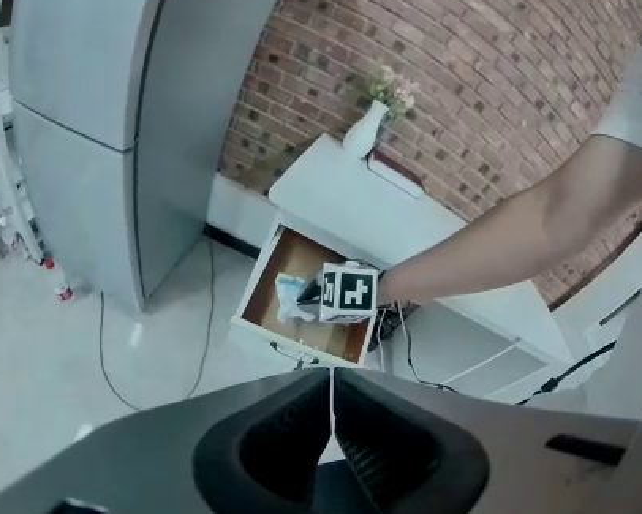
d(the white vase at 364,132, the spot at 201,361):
44.4 inches
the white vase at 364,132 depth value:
32.8 inches
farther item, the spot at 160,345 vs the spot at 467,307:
The spot at 160,345
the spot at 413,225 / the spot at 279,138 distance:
27.7 inches
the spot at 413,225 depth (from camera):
28.1 inches
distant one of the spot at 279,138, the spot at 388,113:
The spot at 279,138
